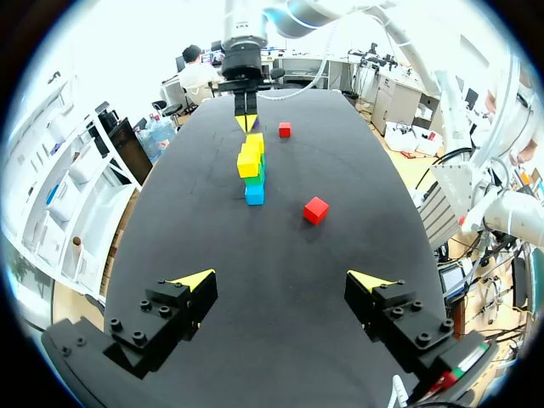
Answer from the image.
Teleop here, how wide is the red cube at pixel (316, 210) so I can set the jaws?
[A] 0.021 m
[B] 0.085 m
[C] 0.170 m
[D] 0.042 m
[D] 0.042 m
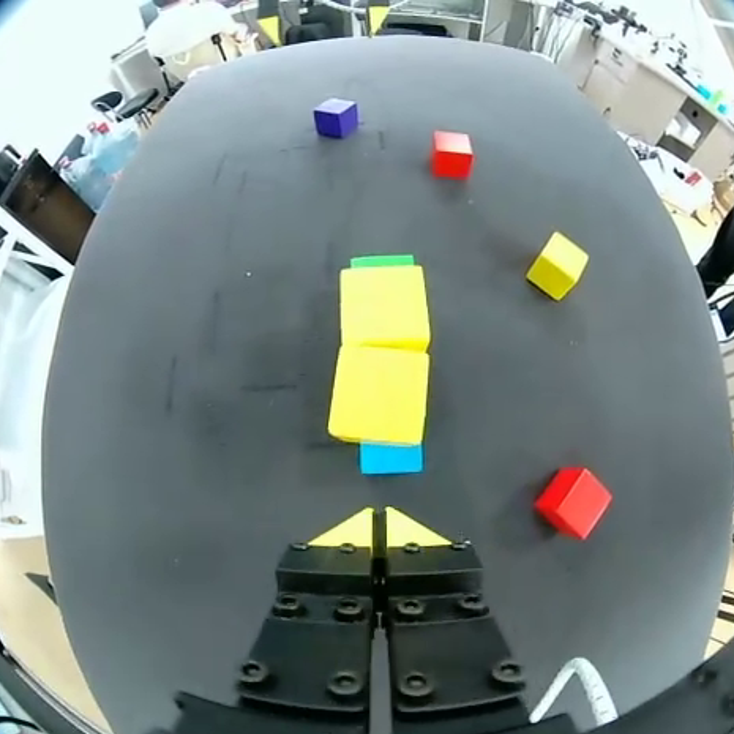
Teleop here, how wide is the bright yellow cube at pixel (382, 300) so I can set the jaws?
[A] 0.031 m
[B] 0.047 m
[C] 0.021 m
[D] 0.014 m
[A] 0.031 m
